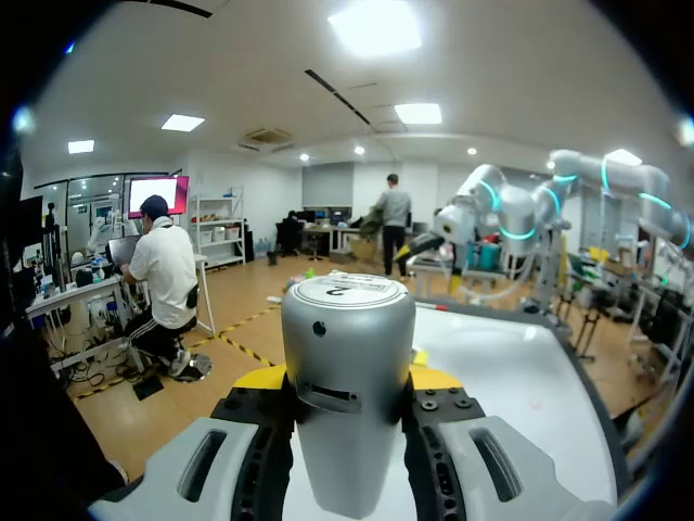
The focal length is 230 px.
**Question:** What's the distance from my viewpoint to the point at 465,315? (in feet) No need to be exact.
**Answer:** 2 ft

**Question:** Where along the depth axis is the point at 264,100, counting from the camera? (in feet) No need to be exact.
**Answer:** 7 ft

**Question:** What is the distance between the camera and the point at 232,96? (in feet) No need to be exact.
**Answer:** 6 ft

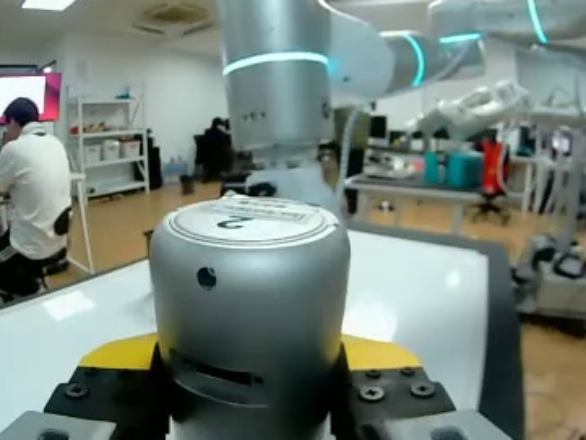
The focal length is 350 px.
**Question:** What's the distance from my viewpoint to the point at 536,237? (in feet) No need to be exact.
**Answer:** 7 ft

**Question:** Where along the depth axis is the point at 117,116, counting from the camera? (in feet) No need to be exact.
**Answer:** 15 ft

**Question:** What is the distance between the camera and the point at 41,362? (in feet) No need to be exact.
**Answer:** 1 ft

